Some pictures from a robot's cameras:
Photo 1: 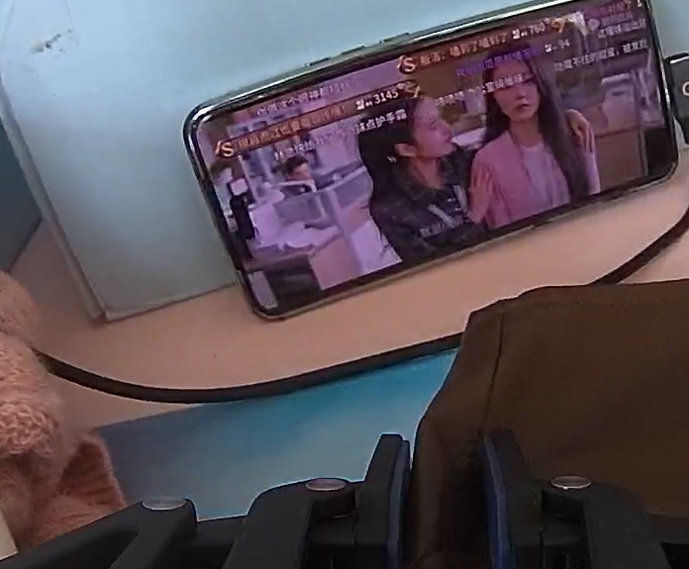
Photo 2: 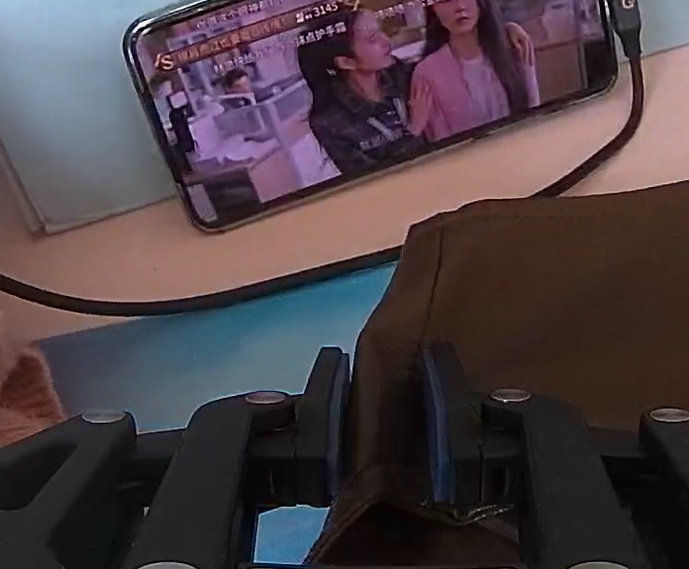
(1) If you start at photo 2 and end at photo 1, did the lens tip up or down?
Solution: up
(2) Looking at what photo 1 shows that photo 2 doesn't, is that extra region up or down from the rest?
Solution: up
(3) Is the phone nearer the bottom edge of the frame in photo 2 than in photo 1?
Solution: no
